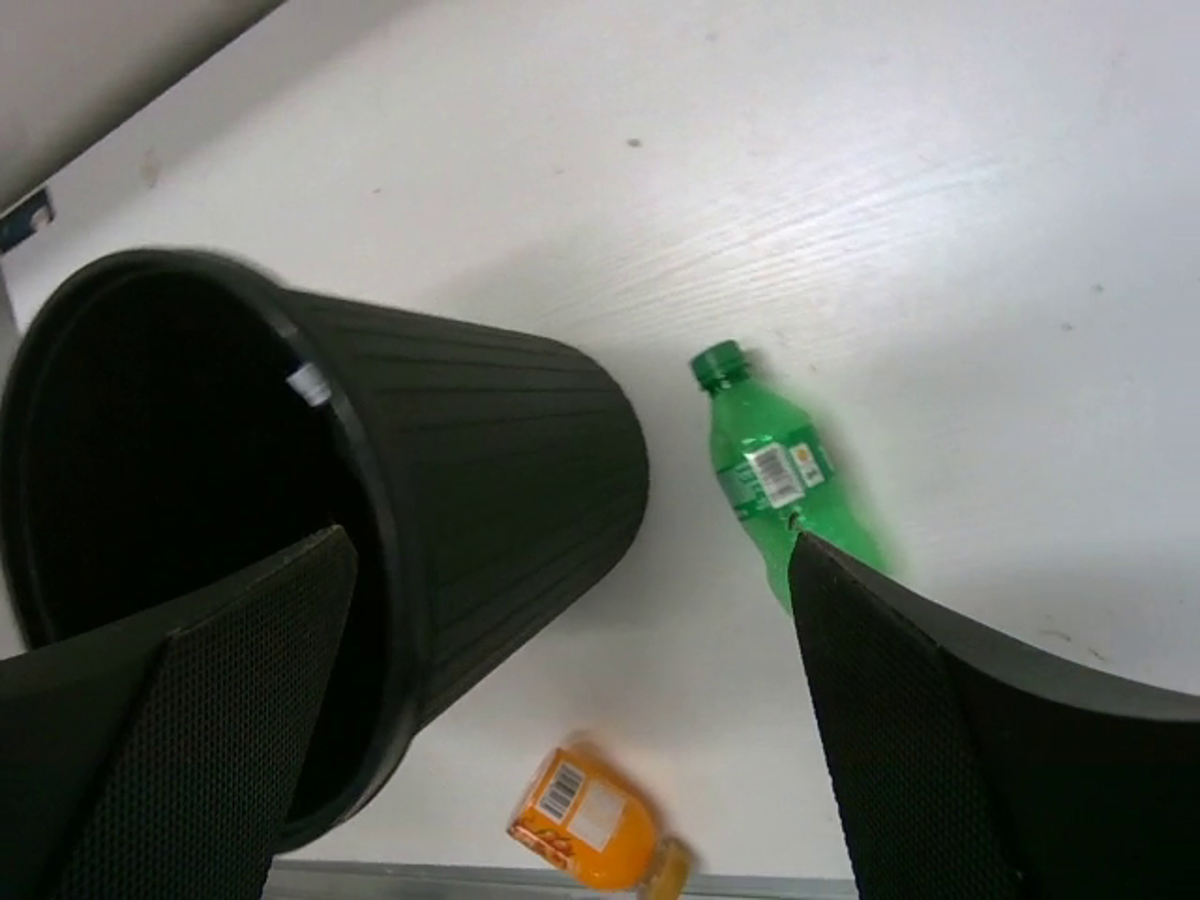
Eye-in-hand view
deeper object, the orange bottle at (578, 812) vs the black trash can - the orange bottle
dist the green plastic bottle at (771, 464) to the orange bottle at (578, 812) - 26.0cm
